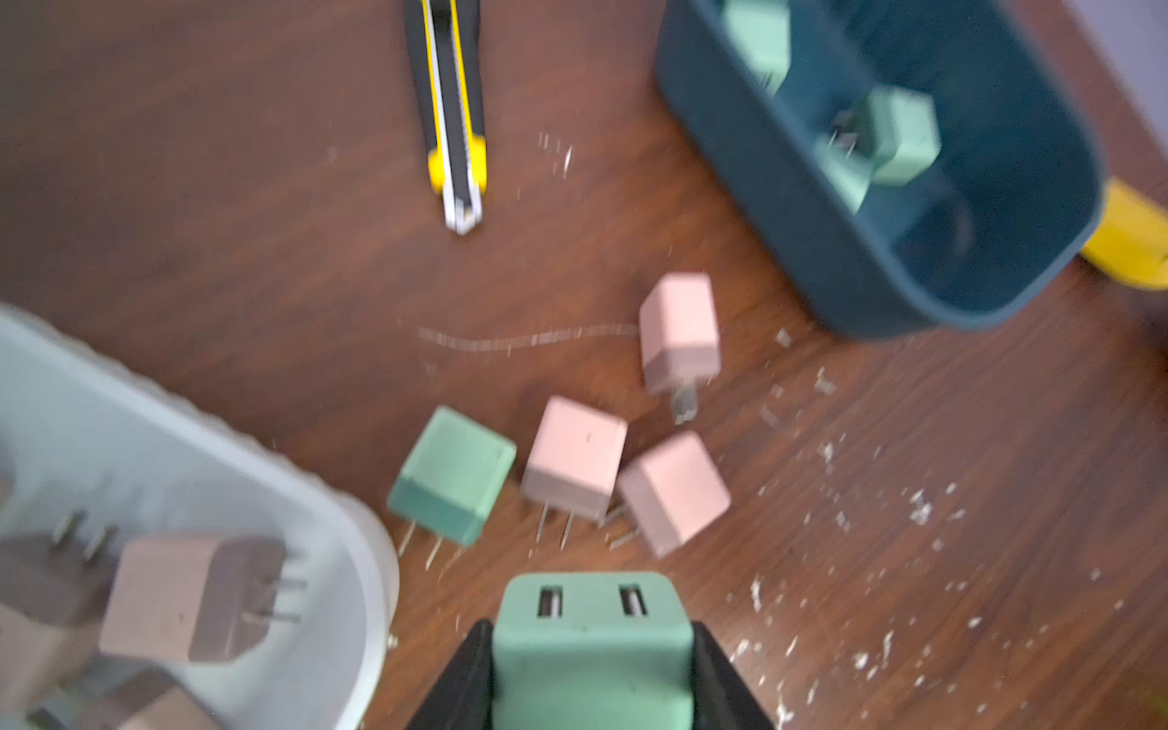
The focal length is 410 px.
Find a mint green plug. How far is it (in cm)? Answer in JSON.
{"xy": [594, 665], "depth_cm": 7.5}
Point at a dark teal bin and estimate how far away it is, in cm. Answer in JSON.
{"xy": [951, 247], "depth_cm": 26.7}
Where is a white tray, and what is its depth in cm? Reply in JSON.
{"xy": [107, 447], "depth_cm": 17.4}
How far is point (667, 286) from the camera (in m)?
0.190
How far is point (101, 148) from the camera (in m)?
0.192
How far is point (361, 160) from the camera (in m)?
0.213
